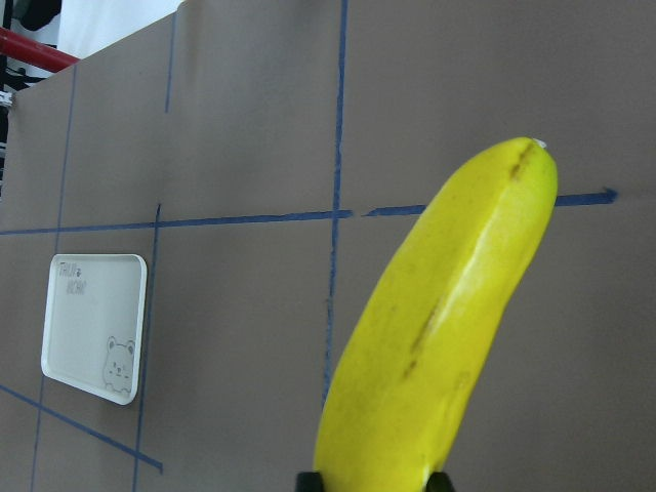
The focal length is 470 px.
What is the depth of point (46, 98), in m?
1.215
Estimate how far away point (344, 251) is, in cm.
58.8
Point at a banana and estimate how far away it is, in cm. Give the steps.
Location: (413, 358)
Endpoints: (374, 291), (491, 341)
Span in pixels = √((491 − 374)² + (341 − 291)²) = 127 px
Real span ≈ 3.2 cm
Depth = focal length × real span ÷ span in pixels = 470 × 3.2 ÷ 127 = 11.8 cm
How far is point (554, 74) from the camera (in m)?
0.458
